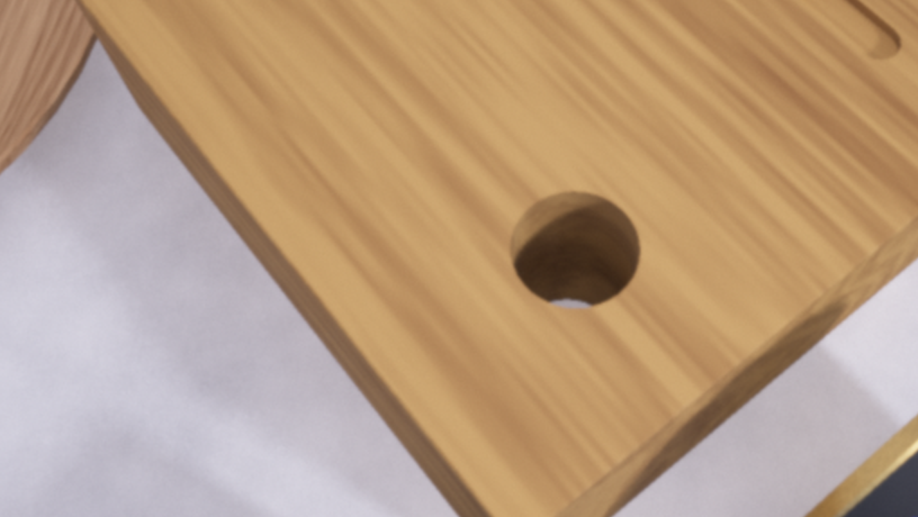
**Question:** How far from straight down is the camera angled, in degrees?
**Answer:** 26 degrees.

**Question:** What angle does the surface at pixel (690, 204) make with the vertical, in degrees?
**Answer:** 90 degrees.

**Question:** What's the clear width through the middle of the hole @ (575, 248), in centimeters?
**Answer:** 3.0 cm.

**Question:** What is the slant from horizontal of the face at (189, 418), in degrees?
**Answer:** 0 degrees.

